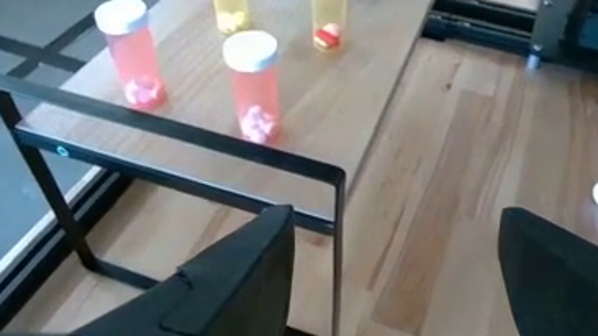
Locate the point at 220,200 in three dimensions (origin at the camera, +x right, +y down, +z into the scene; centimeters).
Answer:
(-4.1, 1.7, 29.2)

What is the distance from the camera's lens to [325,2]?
1.112ft

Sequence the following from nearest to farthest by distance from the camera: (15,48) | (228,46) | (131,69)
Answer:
(228,46)
(131,69)
(15,48)

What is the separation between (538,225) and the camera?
9.1 cm

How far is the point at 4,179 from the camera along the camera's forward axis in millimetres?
1598

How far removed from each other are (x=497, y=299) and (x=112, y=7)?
0.325 metres

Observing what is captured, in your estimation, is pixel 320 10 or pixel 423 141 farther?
pixel 423 141

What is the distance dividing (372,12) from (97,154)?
8.53 inches

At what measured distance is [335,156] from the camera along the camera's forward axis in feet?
0.966

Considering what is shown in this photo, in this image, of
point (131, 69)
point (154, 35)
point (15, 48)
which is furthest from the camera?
point (15, 48)

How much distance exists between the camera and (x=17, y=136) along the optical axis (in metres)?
0.327

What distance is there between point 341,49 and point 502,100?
0.843ft

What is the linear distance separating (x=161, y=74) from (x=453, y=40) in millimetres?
391

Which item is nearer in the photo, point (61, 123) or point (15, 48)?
point (61, 123)

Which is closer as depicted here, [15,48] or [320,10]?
[320,10]

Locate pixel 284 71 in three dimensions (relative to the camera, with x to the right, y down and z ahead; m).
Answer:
(-0.009, -0.064, 0.348)

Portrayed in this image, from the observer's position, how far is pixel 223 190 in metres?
0.284

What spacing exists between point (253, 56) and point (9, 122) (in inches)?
6.19

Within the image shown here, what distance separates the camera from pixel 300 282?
1.350 feet

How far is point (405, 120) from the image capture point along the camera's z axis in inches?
20.69

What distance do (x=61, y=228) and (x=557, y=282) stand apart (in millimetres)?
423

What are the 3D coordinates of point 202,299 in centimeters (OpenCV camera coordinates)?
(-1.2, 1.6, 6.9)

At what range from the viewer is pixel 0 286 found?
15.84 inches
